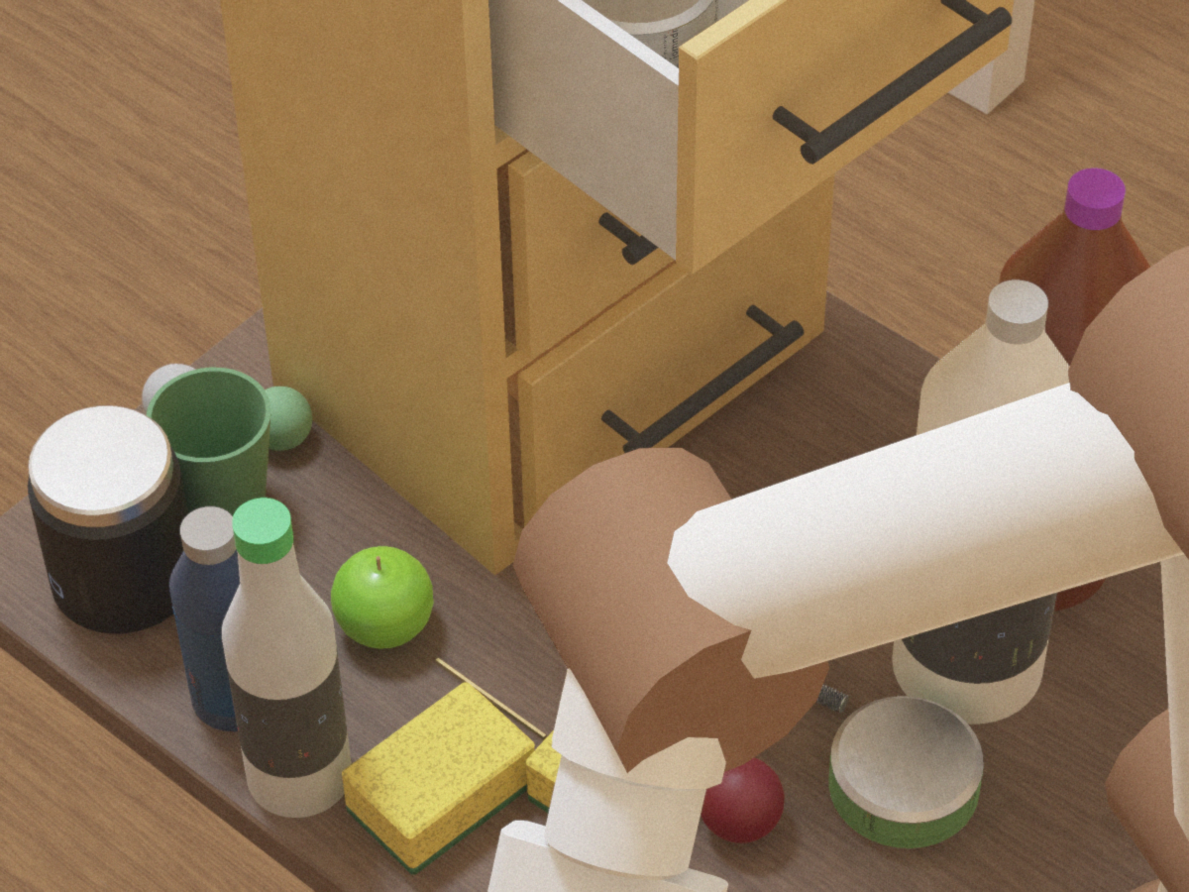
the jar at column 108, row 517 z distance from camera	173 cm.
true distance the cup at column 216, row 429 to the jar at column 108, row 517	15 cm.
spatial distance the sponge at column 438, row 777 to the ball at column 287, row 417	29 cm.
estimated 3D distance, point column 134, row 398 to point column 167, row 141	36 cm.
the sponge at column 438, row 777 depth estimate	170 cm.
